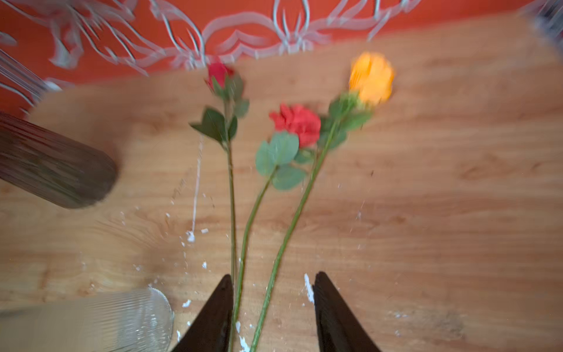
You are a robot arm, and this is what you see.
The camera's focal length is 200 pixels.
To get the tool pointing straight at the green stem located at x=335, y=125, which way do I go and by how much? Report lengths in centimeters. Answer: right: 10.0, then up: 0.6
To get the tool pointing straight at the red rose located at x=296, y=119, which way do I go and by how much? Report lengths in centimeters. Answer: right: 3.4, then up: 2.1
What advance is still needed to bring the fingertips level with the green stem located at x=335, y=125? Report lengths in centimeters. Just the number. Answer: 24.7
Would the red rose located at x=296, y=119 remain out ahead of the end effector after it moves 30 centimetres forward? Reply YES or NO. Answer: NO.
